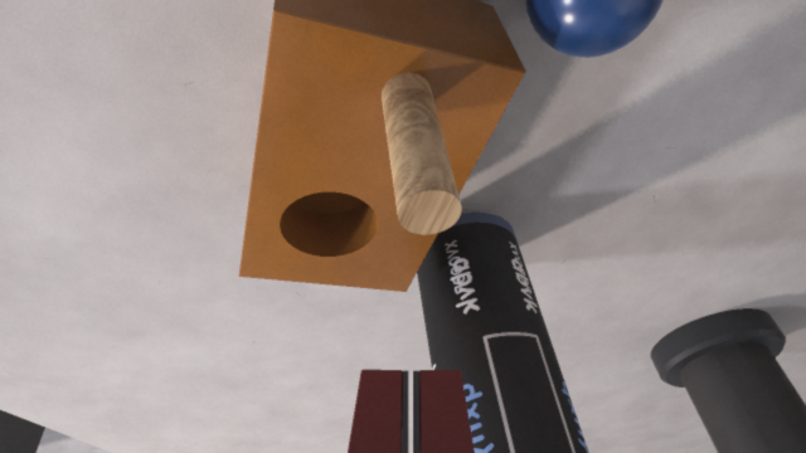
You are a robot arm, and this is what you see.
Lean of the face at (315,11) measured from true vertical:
0 deg
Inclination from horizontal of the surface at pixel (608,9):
12 deg
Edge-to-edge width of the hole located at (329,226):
3.5 centimetres
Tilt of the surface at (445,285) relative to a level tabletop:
90 deg
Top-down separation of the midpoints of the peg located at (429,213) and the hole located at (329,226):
6.1 centimetres
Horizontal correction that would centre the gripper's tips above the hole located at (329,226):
2.8 centimetres
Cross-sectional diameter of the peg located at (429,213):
1.5 centimetres
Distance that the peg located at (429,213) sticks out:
4.7 centimetres
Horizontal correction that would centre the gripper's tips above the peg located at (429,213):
3.6 centimetres
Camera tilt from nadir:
49 deg
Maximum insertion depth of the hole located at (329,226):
2.3 centimetres
